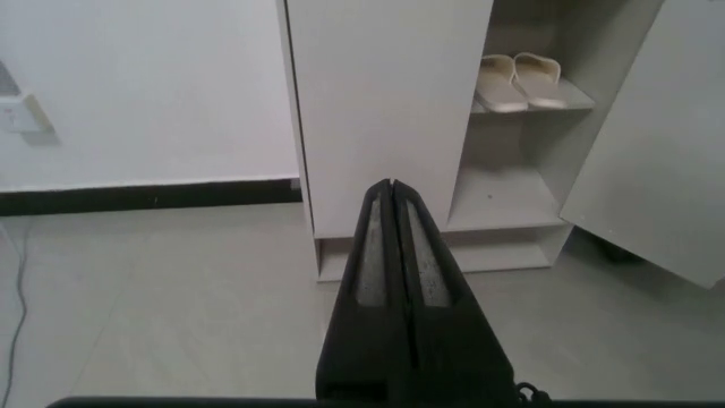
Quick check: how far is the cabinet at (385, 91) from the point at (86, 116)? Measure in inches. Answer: ~25.6 inches
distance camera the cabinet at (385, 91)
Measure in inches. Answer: Roughly 19.3 inches.
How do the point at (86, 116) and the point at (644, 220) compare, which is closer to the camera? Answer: The point at (644, 220), by the look of it.
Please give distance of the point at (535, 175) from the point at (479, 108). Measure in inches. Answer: 11.4 inches or so.
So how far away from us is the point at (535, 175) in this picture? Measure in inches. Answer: The depth is 31.6 inches.
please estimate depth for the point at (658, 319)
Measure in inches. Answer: 28.6 inches from the camera.
